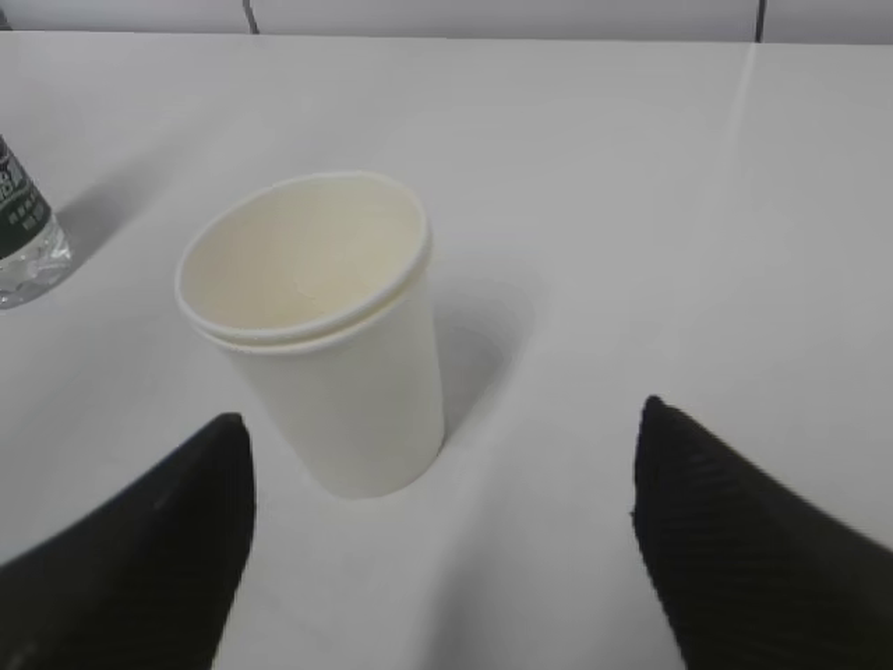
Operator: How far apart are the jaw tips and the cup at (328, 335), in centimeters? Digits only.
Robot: 6.0
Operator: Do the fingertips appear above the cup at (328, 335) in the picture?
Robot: no
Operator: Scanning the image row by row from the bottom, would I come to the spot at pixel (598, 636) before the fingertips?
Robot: yes
